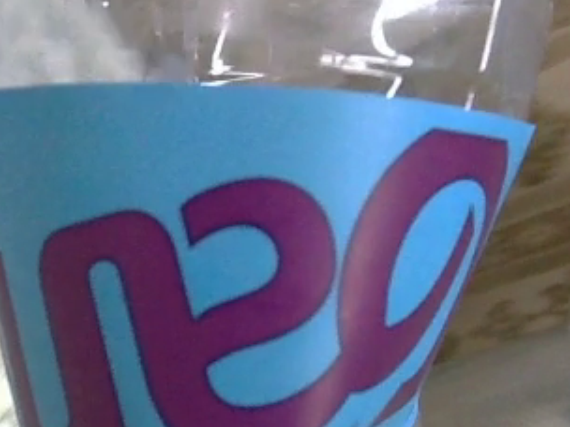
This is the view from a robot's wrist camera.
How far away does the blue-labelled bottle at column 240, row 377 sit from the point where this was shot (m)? 0.054
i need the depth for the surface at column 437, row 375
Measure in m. 0.392
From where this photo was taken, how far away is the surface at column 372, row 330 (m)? 0.060
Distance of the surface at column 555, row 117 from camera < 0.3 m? Nope
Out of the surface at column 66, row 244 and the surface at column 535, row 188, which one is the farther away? surface at column 535, row 188
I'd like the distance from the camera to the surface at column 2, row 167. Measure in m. 0.054
